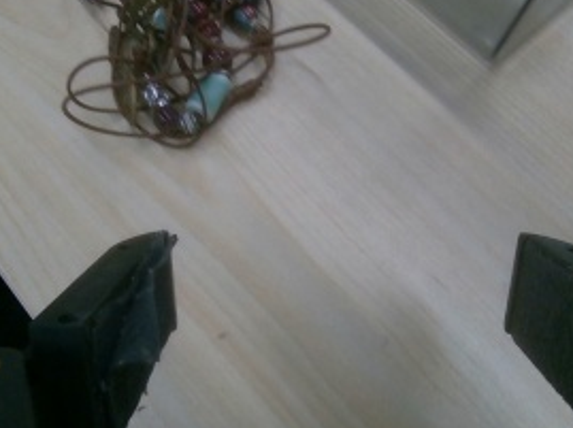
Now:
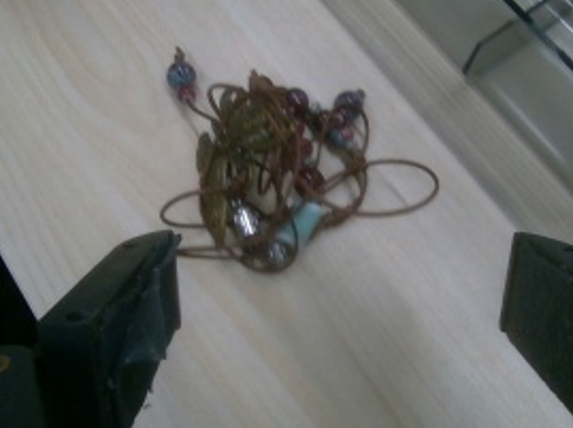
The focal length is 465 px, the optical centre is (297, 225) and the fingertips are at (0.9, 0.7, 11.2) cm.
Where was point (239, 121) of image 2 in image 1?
out of view
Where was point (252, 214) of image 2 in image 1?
[163, 91]
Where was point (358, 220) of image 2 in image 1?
[269, 92]
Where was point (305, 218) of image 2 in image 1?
[213, 87]
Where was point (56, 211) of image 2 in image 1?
out of view
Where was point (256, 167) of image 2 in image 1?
[160, 43]
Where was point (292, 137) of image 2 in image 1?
[196, 15]
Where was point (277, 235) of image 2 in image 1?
[187, 104]
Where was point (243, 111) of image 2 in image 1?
out of view
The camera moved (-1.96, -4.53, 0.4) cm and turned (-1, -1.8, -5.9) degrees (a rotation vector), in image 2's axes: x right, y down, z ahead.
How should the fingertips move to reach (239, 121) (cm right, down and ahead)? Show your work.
Match in image 1: out of view, so can't triangulate
Depth by eye ≈ 13.9 cm
Right of the camera = (x - centre x) * depth / focal length = (239 - 297) * 13.9 / 465 = -1.7 cm
Down from the camera = (y - centre y) * depth / focal length = (121 - 225) * 13.9 / 465 = -3.1 cm
Offset = (right, down, depth) - fingertips = (-1.7, -3.1, 13.9) - (0.9, 0.7, 11.2) = (-2.6, -3.8, 2.7) cm
Would the fingertips close on that exact spot? no
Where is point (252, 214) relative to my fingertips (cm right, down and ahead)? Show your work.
Match in image 1: (163, 91)
Lens distortion: small
Corrected for the turn = (163, 91) rotated by (1, 1.8, 5.9) degrees = (193, 71)
Disparity in y = 71 - 214 = -143 px
Pixels from centre = 71 - 225 = -154 px
Depth = (focal length * move down - pixels from centre * move ahead) / disparity = (465 * (-4.53) - (-154) * 0.4) / (-143) = (-2106.45 - (-61.6)) / (-143) = -2044.85 / (-143) = 14.3 cm
Right of the camera = (x - centre x) * depth / focal length = (252 - 297) * 14.3 / 465 = -1.4 cm
Down from the camera = (y - centre y) * depth / focal length = (214 - 225) * 14.3 / 465 = -0.3 cm
Offset = (right, down, depth) - fingertips = (-1.4, -0.3, 14.3) - (0.9, 0.7, 11.2) = (-2.3, -1.0, 3.1) cm
Would the fingertips close on that exact spot? no
